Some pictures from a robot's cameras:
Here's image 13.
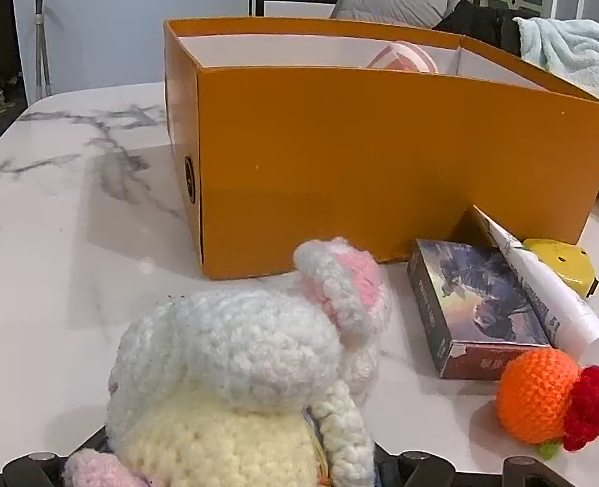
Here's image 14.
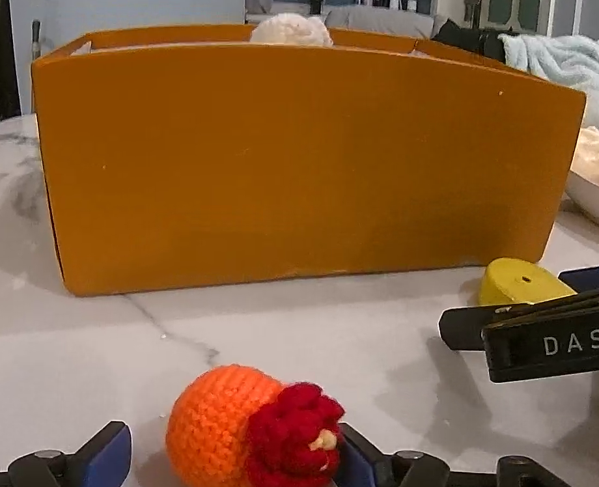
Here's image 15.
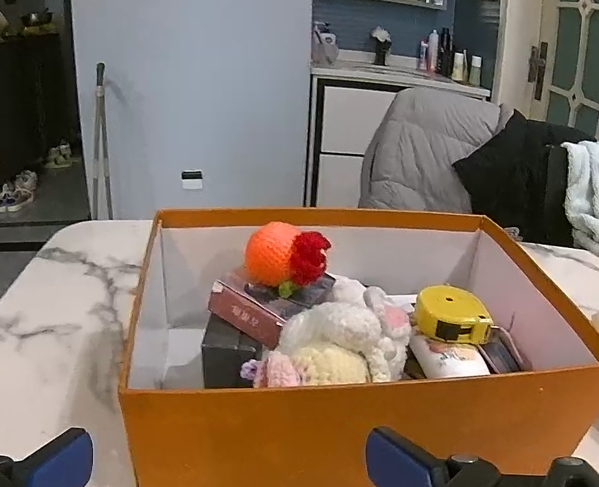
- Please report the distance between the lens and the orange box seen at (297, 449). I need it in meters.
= 0.202
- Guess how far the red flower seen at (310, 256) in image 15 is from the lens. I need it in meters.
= 0.260
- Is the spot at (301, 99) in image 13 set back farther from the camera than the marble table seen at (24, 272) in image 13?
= no
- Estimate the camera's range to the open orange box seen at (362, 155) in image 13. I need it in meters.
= 0.225
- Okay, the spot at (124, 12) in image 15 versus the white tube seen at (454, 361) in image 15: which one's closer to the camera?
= white tube seen at (454, 361) in image 15
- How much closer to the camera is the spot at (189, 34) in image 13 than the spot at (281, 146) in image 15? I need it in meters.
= 1.373
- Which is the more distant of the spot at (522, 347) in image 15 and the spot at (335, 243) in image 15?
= spot at (335, 243) in image 15
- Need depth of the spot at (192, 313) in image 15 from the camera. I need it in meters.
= 0.366
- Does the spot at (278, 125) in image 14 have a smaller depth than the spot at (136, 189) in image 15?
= yes
